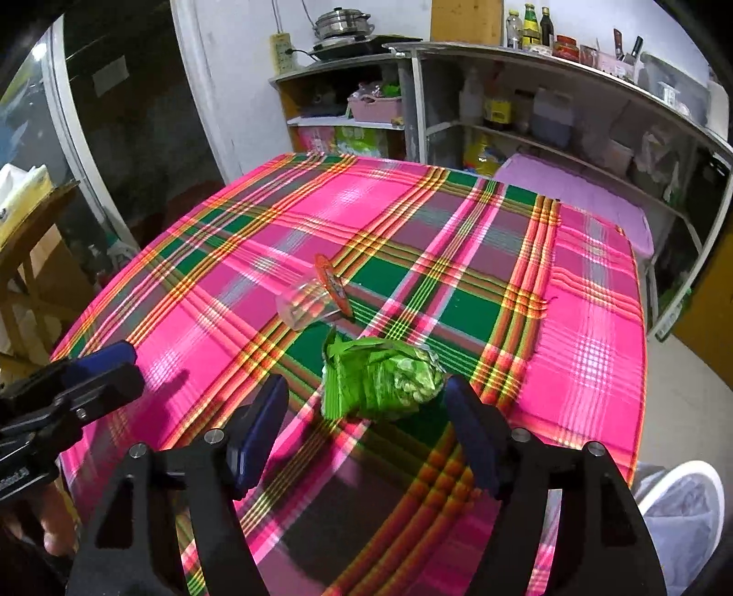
Input: Out of the spot at pixel <251, 127> and the tabletop at <591, 321>, which is closer in? Answer in JSON.
Output: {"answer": "tabletop at <591, 321>"}
Input: When you look at this picture and think about how far things are from the camera, which would you say is nearer, the spot at pixel <566, 389> or the spot at pixel <248, 168>? Answer in JSON.
Output: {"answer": "spot at pixel <566, 389>"}
